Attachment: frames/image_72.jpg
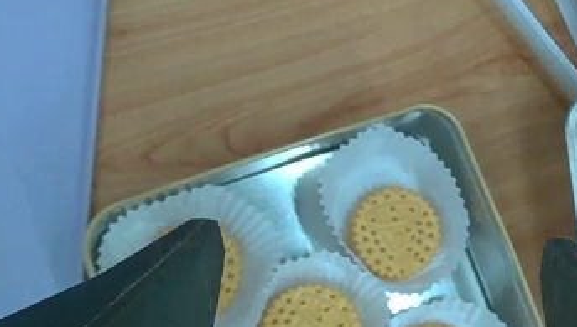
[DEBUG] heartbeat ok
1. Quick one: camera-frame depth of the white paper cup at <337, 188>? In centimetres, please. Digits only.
36.9
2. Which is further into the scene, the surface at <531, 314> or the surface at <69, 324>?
surface at <531, 314>
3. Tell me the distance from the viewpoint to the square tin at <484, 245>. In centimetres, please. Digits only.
37.5
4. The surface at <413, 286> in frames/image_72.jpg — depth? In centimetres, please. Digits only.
36.9
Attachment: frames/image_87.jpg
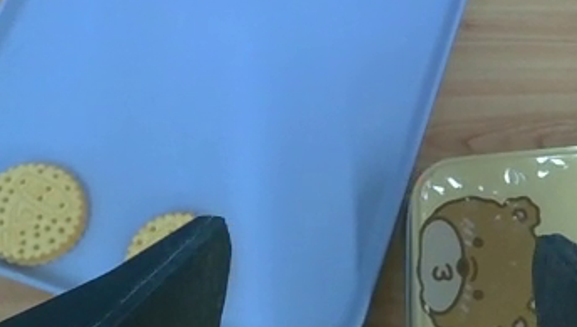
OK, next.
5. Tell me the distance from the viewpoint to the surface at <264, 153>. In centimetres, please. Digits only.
36.9
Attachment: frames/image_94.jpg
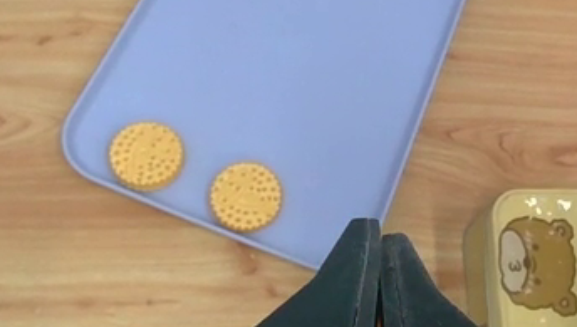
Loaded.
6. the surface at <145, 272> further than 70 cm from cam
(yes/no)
no
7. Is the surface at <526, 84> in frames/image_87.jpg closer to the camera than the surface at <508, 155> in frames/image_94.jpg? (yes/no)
yes
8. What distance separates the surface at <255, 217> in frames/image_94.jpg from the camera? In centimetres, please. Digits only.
48.2
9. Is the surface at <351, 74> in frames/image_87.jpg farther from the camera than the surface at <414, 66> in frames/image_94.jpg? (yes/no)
no
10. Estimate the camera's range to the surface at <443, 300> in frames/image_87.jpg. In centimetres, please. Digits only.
29.5
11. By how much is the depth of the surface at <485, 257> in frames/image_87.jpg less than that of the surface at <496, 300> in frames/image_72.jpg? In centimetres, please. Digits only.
7.5
